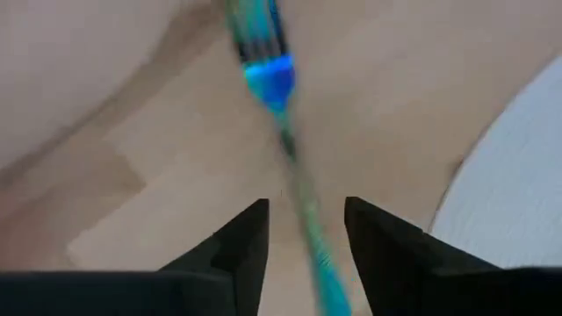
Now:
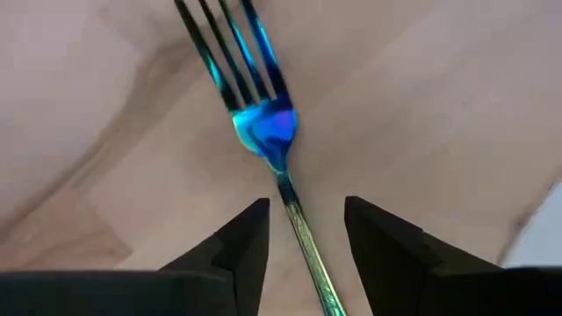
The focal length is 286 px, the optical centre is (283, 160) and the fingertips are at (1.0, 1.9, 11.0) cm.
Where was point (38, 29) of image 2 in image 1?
out of view
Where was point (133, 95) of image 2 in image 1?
[162, 45]
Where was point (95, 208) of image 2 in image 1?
[114, 143]
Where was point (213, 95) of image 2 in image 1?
[231, 49]
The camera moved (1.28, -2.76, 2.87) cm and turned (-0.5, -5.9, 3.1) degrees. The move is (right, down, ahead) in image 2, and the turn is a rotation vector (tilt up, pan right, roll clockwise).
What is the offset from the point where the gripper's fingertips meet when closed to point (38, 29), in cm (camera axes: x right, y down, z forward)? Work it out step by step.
Match in image 1: out of view, so can't triangulate
Depth ≈ 10.9 cm
Right of the camera ≈ -9.5 cm
Down from the camera ≈ -5.1 cm
Offset = (right, down, depth) - fingertips = (-9.5, -5.1, 10.9) - (1.0, 1.9, 11.0) = (-10.5, -7.0, -0.1) cm
Between the fingers? no
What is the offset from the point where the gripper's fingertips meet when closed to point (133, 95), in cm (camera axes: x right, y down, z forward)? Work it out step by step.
Match in image 1: (162, 45)
Lens distortion: small
With the camera's turn undone = (162, 45) rotated by (0.5, 5.9, -3.1) degrees = (189, 52)
Shift in x = 189 - 133 = 56 px
Pixels from centre = 189 - 283 = -94 px
Depth = (focal length * move right - pixels from centre * move ahead) / shift = (286 * 1.28 - (-94) * 2.87) / 56 = (366.08 - (-269.78)) / 56 = 635.86 / 56 = 11.4 cm
Right of the camera = (x - centre x) * depth / focal length = (133 - 283) * 11.4 / 286 = -6.0 cm
Down from the camera = (y - centre y) * depth / focal length = (95 - 160) * 11.4 / 286 = -2.6 cm
Offset = (right, down, depth) - fingertips = (-6.0, -2.6, 11.4) - (1.0, 1.9, 11.0) = (-7.0, -4.5, 0.4) cm
Between the fingers? no
